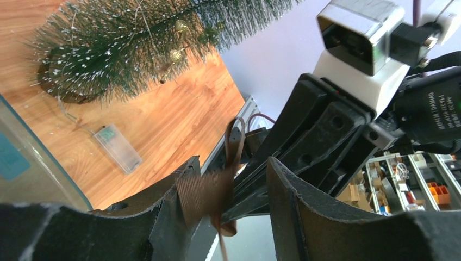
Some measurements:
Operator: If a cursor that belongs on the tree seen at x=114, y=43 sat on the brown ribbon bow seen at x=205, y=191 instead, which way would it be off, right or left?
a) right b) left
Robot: a
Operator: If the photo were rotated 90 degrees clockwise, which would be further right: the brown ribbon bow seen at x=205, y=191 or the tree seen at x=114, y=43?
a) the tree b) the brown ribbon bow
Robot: a
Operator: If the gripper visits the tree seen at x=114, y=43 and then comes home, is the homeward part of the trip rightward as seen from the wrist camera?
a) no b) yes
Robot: b
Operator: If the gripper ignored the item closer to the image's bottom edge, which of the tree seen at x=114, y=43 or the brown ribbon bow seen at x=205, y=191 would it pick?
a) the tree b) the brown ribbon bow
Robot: a
